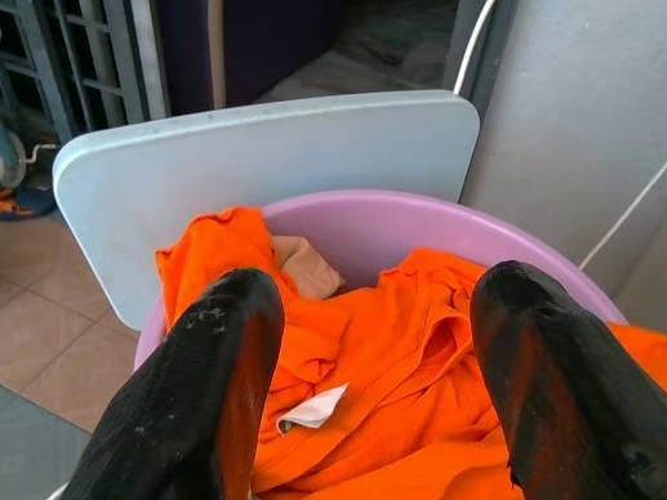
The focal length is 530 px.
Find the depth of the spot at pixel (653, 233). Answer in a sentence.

It's about 908 millimetres away.

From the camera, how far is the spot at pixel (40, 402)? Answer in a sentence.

Its depth is about 920 millimetres.

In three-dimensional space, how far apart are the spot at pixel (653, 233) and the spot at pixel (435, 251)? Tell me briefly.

roughly 652 millimetres

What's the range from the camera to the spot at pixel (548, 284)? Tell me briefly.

Roughly 89 millimetres.

